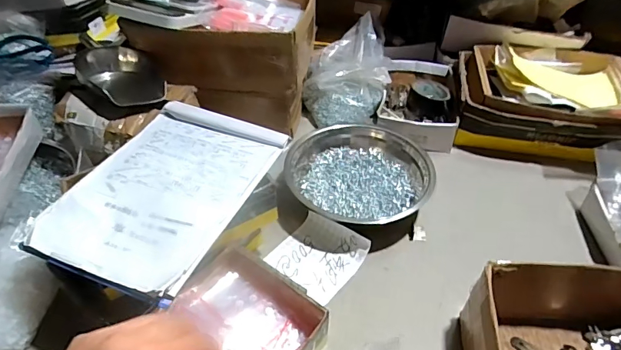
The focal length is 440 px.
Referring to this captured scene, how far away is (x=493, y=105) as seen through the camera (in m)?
0.820

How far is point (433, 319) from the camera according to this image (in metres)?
0.611

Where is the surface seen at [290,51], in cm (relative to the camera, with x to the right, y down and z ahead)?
(-3.5, -21.4, 75.6)

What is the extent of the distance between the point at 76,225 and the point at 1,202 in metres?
0.216

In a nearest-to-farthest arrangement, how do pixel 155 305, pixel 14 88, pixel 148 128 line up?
1. pixel 155 305
2. pixel 148 128
3. pixel 14 88

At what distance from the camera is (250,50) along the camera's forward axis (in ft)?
2.524

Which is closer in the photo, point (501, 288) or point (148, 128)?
point (501, 288)

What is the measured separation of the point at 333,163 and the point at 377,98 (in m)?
0.203

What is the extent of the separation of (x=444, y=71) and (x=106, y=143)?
0.734 metres

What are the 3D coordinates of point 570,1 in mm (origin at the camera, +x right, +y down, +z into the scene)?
(538, -359, 906)

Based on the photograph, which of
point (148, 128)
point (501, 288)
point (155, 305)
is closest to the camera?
point (155, 305)

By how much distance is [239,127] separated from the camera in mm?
677

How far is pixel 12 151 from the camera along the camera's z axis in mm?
683

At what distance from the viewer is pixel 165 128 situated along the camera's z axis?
670mm

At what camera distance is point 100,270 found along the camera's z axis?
486mm

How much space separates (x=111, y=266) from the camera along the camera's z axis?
49.0 centimetres

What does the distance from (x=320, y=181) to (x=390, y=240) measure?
16.4 centimetres

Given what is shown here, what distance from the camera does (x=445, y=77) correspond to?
100.8cm

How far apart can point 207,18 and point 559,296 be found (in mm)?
720

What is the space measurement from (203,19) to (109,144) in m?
0.284

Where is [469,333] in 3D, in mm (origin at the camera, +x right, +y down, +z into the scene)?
(204, 204, 563)

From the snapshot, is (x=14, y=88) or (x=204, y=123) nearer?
(x=204, y=123)

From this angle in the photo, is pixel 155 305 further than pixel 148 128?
No
